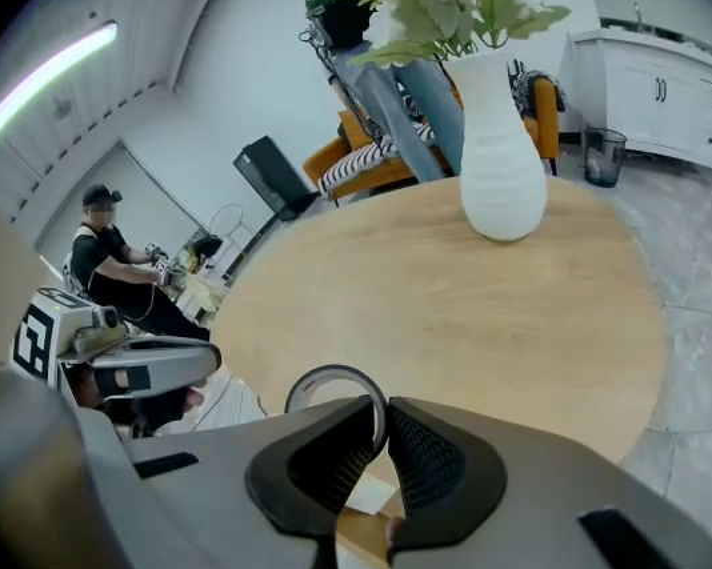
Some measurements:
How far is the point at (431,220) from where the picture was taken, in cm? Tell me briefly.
Depth: 31 centimetres.

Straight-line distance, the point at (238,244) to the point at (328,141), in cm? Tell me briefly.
190 centimetres or so.

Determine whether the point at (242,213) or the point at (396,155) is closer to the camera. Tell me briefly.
Looks like the point at (396,155).

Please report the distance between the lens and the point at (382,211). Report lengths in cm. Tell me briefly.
About 42 centimetres.

